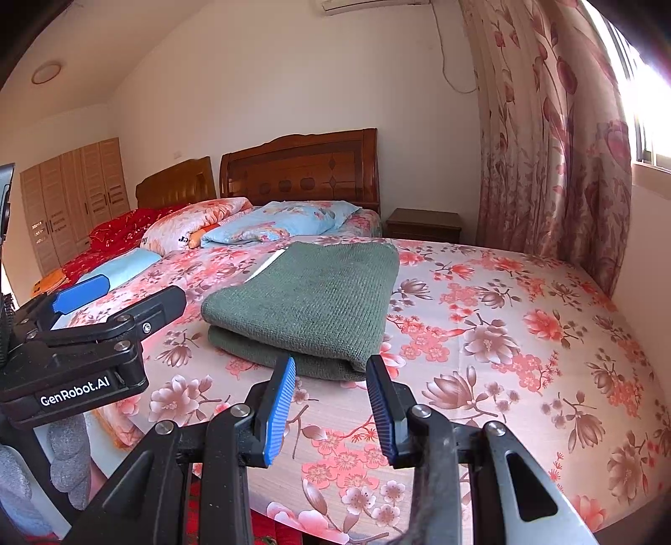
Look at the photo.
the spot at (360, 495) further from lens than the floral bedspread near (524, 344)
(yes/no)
No.

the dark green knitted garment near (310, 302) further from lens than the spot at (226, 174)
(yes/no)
No.

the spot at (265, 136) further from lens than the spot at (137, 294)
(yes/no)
Yes.

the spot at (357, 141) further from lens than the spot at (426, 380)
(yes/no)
Yes.

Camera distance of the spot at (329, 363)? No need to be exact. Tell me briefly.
The camera depth at the spot at (329, 363) is 25 cm.

